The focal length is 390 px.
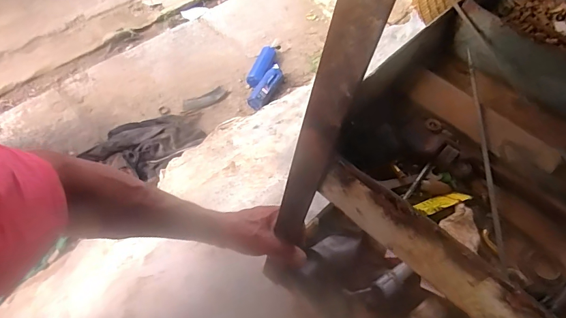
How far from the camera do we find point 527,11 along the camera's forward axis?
628mm

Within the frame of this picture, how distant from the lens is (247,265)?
815mm

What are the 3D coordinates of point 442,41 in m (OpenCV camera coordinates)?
(0.221, -0.163, 0.543)

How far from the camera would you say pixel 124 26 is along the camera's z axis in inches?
64.04

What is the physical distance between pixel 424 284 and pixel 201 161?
0.621 metres

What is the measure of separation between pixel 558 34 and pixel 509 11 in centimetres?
7.7

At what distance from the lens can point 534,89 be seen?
0.523 metres

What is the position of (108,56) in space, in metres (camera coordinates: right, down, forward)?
(-0.715, -0.421, 1.530)

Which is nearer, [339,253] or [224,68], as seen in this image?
[339,253]

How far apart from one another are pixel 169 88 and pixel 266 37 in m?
0.496

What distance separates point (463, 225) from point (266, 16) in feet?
5.032

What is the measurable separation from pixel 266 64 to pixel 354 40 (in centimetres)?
128.2

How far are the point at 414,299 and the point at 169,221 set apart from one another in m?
0.476

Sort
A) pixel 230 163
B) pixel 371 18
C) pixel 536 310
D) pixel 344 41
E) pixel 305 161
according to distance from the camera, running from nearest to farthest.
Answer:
1. pixel 371 18
2. pixel 344 41
3. pixel 536 310
4. pixel 305 161
5. pixel 230 163

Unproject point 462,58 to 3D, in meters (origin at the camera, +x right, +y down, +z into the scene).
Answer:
(0.257, -0.145, 0.563)

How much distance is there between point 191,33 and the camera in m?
1.611

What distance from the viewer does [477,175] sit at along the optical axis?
44.7 cm

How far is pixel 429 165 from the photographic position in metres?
0.449

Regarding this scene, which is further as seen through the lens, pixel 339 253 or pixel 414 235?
pixel 339 253

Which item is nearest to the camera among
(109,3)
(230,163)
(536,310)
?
(536,310)

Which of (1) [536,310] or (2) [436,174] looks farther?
(2) [436,174]

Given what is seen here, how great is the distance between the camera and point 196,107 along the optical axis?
141.1 centimetres

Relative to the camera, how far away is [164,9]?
167.7 centimetres
